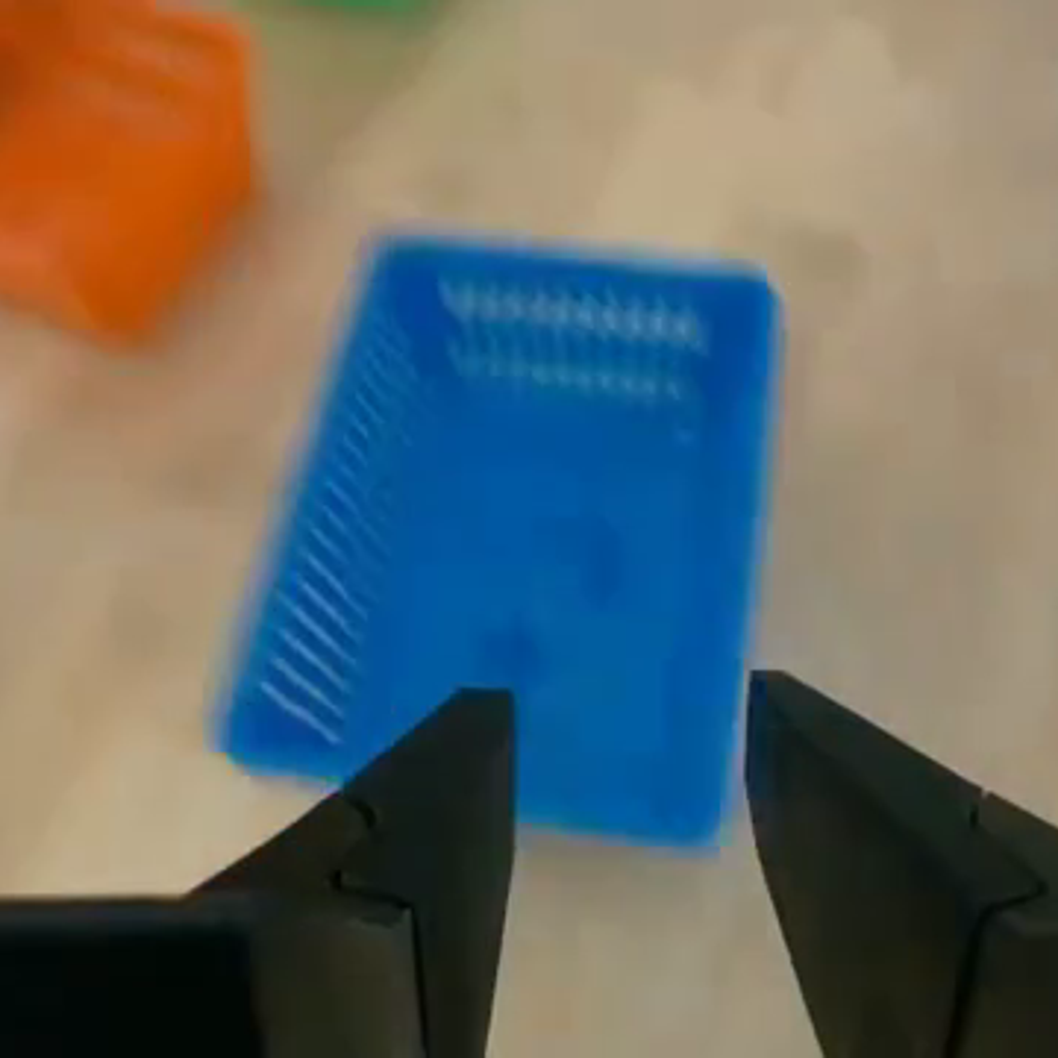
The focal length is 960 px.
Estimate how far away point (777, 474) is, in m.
0.290
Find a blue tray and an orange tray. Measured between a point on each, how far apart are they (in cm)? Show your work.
Blue tray: at (515, 553), depth ≈ 28.1 cm
Orange tray: at (7, 133), depth ≈ 36.7 cm
Gap in the image plane ≈ 25.8 cm
Depth gap = 36.7 - 28.1 = 8.6 cm
Straight-line distance = sqrt(gap in the image plane^2 + depth gap^2) = sqrt(25.8^2 + 8.6^2) = 27.2 cm
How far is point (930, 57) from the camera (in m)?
0.366
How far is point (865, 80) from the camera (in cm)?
36.1
